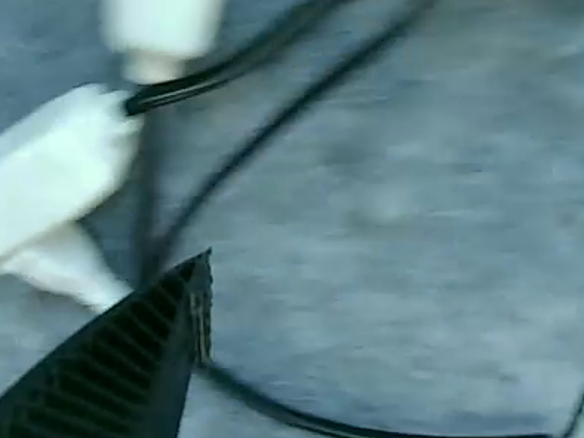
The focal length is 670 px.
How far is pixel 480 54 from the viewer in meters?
0.170

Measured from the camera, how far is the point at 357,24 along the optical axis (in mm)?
171

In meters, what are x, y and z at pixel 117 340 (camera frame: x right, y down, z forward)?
(-0.028, 0.019, 0.106)

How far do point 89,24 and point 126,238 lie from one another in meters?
0.062

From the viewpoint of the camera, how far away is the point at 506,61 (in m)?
0.170

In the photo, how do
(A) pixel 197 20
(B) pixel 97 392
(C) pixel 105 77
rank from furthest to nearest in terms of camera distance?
1. (C) pixel 105 77
2. (A) pixel 197 20
3. (B) pixel 97 392

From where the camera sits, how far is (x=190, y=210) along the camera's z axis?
0.191m

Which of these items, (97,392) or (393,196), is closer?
(97,392)

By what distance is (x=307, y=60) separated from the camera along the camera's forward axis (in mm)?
175

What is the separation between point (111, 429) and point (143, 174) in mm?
104

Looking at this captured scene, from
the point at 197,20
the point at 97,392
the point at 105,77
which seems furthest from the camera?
the point at 105,77

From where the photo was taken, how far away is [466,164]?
0.587ft

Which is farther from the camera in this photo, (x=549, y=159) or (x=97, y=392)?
(x=549, y=159)

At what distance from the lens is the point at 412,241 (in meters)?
0.188

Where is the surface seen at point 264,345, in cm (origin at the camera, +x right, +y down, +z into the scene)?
(-0.8, 3.8, 20.3)

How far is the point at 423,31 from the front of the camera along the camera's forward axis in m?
0.170

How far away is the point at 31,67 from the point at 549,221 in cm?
14.7

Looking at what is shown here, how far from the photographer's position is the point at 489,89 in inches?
6.78

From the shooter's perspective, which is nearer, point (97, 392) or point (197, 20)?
point (97, 392)

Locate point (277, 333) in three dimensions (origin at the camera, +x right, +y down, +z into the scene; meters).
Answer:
(-0.004, 0.034, 0.201)

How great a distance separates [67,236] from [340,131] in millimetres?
76

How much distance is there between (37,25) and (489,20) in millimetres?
120

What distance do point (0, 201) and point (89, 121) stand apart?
0.092ft
